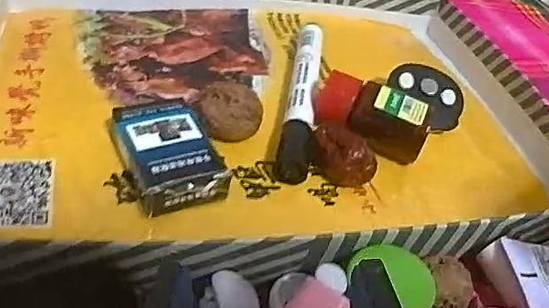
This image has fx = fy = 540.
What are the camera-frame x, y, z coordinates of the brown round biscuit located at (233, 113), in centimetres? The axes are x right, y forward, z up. (-1.6, 24.7, 1.1)
